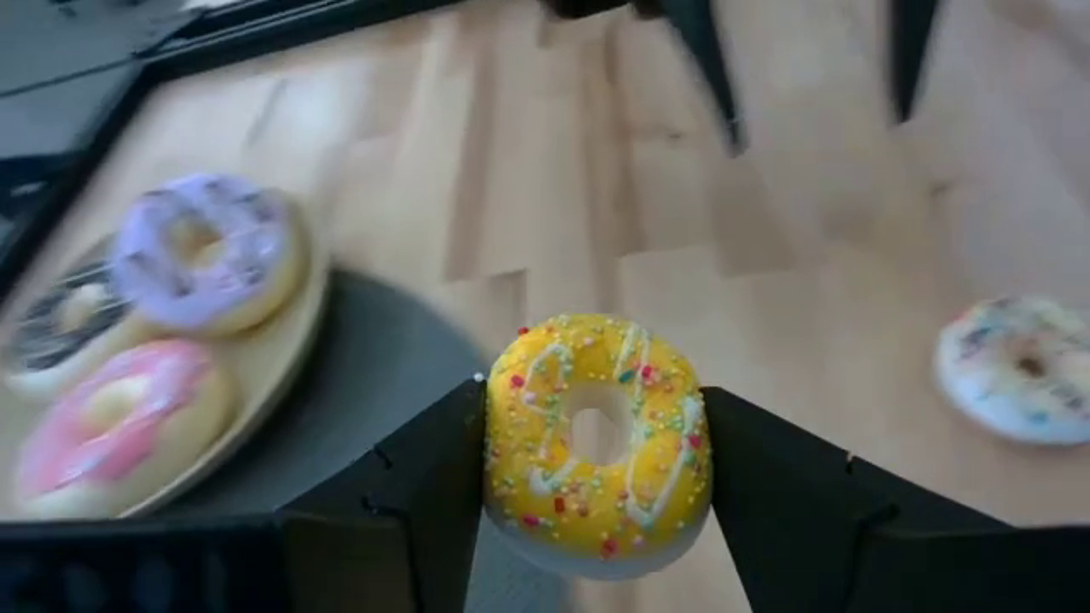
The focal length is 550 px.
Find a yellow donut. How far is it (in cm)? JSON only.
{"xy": [603, 521], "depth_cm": 8.5}
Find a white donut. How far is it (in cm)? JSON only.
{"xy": [1012, 355], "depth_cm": 16.7}
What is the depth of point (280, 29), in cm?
46.3
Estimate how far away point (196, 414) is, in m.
0.22
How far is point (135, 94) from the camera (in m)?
0.47
